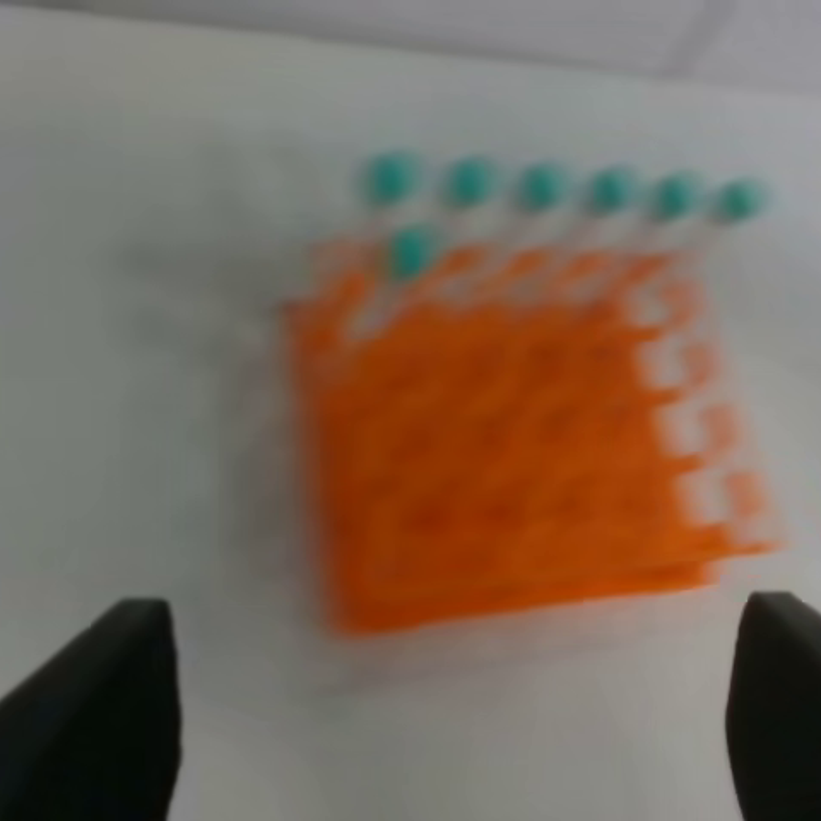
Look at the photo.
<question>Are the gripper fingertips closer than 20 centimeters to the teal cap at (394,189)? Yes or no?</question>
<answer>No</answer>
